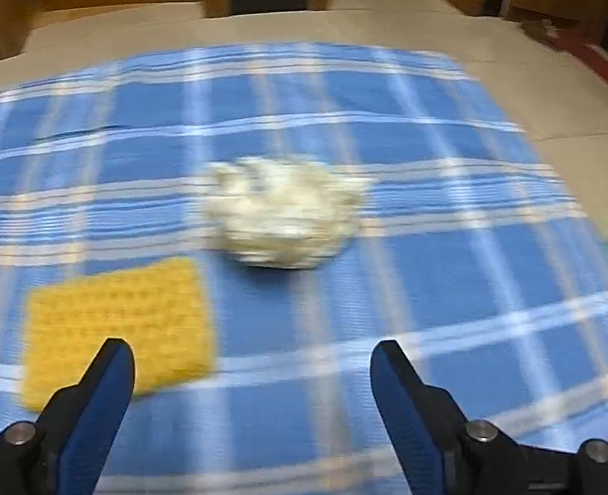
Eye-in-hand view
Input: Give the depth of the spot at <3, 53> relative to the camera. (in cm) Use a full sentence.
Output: The spot at <3, 53> is at a depth of 131.3 cm.
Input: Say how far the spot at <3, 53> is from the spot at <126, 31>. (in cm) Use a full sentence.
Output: A straight line from the spot at <3, 53> to the spot at <126, 31> would be 54.0 cm long.
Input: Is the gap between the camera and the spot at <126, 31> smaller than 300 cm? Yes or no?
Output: yes
